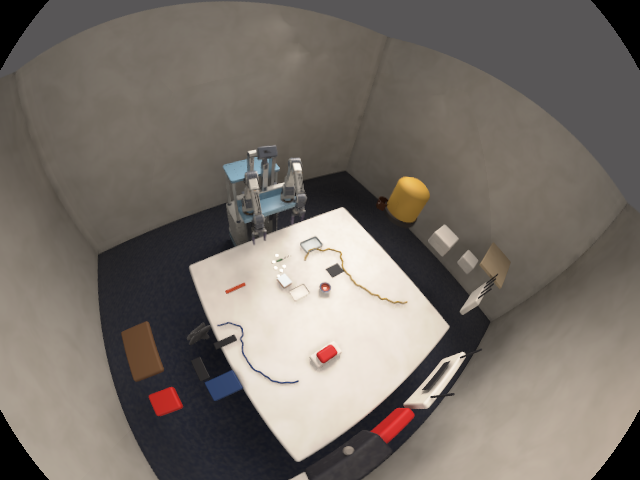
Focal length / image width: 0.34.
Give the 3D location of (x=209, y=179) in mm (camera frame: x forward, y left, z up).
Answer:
(2676, 1529, 837)

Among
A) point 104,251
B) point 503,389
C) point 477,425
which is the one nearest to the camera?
point 477,425

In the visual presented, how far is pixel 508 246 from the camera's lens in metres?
2.169

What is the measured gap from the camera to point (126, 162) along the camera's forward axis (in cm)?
169.2

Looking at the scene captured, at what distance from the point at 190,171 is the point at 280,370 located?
2.529m

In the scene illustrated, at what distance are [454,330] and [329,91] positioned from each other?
3.870 meters

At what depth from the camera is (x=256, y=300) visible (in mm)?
1539

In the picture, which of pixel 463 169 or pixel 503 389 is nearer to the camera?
pixel 503 389

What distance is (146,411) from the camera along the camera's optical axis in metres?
1.192

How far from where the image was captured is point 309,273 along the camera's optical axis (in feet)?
5.842

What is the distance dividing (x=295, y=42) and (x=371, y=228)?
114.16 inches

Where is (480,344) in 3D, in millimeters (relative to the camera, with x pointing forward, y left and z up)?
(2318, -2339, -1523)

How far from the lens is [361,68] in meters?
2.598

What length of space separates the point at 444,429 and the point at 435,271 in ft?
7.643

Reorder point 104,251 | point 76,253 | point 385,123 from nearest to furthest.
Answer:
point 76,253
point 104,251
point 385,123

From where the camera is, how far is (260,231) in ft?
4.892

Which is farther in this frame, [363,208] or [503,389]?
[363,208]

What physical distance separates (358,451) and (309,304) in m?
1.105

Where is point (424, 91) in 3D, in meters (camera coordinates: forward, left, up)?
(2.346, -1.483, 2.107)

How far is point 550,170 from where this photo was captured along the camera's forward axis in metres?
1.388

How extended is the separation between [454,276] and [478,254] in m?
0.619

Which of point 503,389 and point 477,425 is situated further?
point 503,389

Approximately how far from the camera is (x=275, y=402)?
3.621ft
